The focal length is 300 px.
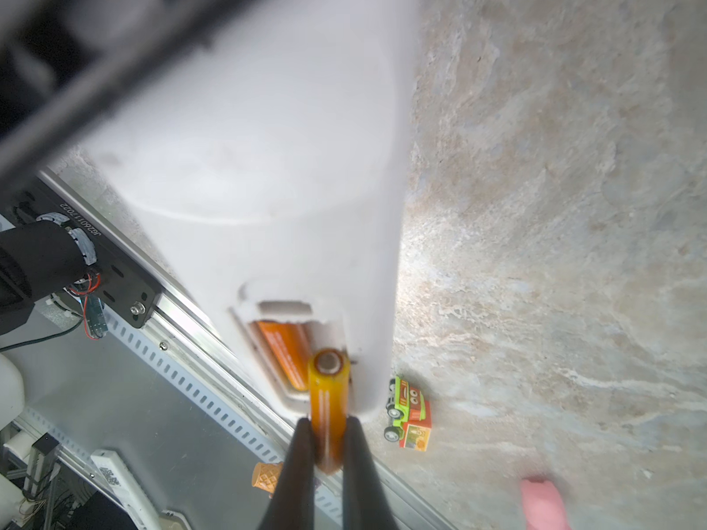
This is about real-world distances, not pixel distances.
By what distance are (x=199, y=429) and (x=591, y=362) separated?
16.39 inches

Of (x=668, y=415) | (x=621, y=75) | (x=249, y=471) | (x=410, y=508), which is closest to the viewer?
(x=621, y=75)

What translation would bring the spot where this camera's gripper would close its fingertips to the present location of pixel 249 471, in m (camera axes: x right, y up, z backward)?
(-0.128, -0.202, -0.284)

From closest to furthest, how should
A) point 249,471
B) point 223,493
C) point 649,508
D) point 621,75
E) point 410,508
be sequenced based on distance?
point 621,75 < point 649,508 < point 410,508 < point 249,471 < point 223,493

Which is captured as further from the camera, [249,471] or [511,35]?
[249,471]

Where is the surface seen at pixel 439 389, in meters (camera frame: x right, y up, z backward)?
(0.072, -0.099, -0.260)

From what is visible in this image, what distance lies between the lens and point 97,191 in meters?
0.257

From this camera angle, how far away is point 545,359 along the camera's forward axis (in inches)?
8.97

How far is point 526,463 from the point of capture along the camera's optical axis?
27.1 centimetres

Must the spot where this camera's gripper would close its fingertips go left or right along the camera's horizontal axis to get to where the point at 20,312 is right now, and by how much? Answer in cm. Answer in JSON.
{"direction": "left", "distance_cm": 27.2}

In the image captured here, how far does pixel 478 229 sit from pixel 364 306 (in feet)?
0.533

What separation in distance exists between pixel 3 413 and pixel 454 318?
0.672 m

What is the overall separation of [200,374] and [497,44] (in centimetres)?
37.1

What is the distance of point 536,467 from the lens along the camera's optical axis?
0.889ft

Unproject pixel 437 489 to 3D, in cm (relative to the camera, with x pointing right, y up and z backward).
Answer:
(8.4, -21.5, -31.2)

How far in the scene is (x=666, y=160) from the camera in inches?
6.62

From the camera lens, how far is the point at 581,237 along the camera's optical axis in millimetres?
190

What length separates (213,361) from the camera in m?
0.316

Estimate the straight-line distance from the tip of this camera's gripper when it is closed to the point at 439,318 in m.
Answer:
0.157

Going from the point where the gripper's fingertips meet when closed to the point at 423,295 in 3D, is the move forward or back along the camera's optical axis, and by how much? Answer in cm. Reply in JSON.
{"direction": "forward", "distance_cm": 13.4}

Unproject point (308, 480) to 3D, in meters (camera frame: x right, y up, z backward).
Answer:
(-0.011, -0.046, -0.067)

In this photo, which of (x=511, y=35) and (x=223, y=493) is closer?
(x=511, y=35)

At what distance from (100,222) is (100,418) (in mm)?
333

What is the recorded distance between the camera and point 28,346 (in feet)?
1.282

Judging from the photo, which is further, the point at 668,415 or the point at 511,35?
the point at 668,415

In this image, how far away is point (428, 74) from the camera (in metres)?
0.172
